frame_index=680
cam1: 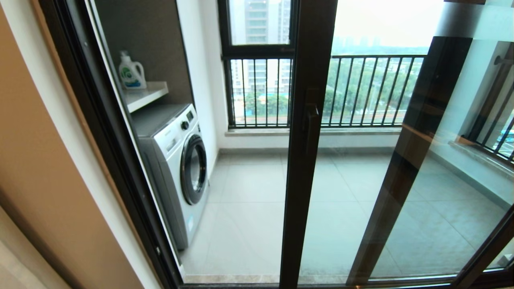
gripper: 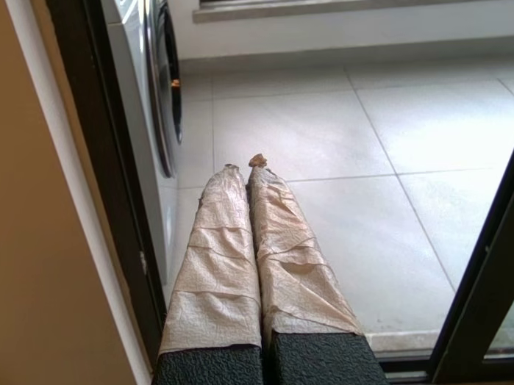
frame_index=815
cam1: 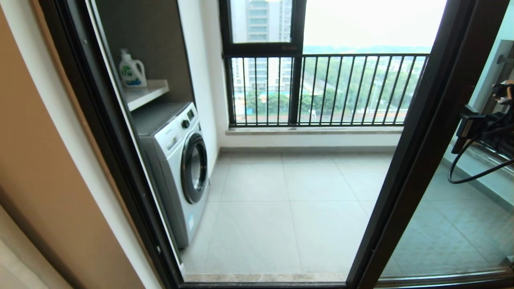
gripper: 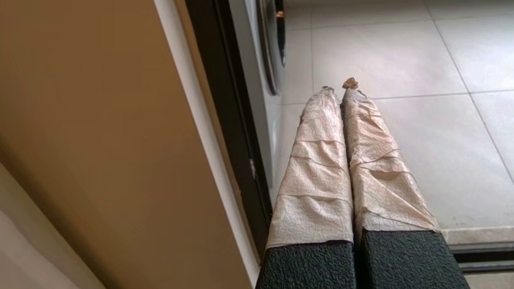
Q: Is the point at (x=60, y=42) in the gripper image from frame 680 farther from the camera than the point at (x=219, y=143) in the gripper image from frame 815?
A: No
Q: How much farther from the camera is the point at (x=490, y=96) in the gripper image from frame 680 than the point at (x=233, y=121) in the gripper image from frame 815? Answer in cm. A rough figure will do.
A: 148 cm
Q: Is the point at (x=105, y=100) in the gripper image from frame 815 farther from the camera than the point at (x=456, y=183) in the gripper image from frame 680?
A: No
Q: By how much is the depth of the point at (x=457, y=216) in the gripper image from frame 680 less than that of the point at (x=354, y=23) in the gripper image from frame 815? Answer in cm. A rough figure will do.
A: 52 cm
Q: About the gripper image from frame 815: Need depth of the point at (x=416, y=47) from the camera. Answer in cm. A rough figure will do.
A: About 182 cm
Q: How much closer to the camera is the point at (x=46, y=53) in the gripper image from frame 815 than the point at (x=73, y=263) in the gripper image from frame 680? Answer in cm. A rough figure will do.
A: 8 cm
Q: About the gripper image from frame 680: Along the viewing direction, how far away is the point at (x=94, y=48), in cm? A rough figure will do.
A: About 49 cm
